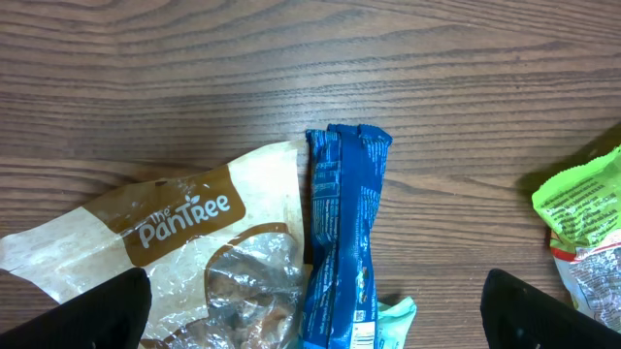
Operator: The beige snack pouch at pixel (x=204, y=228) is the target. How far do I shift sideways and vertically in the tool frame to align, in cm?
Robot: 6.3 cm to the left, 3.7 cm down
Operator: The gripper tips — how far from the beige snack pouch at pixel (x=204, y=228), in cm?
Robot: 11.0 cm
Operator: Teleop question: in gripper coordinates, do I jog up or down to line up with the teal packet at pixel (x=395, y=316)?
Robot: down
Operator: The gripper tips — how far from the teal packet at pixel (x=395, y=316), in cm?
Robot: 17.0 cm
